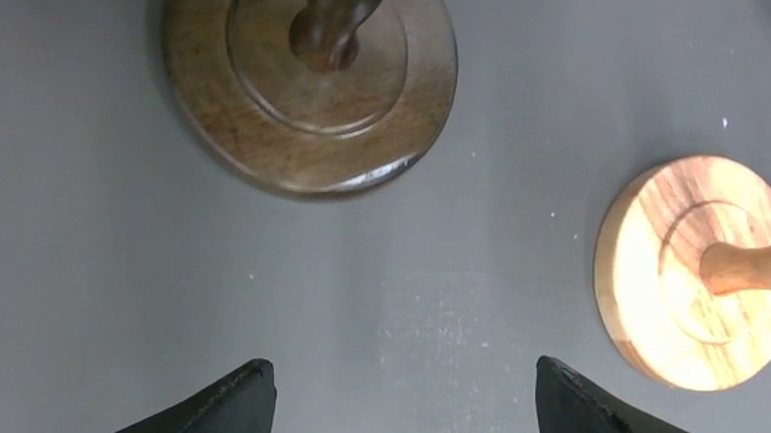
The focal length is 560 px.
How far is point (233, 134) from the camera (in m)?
0.275
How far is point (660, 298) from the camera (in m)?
0.343
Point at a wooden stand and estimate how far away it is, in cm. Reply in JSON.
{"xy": [702, 271], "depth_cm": 34.2}
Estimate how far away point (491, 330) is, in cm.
33.6
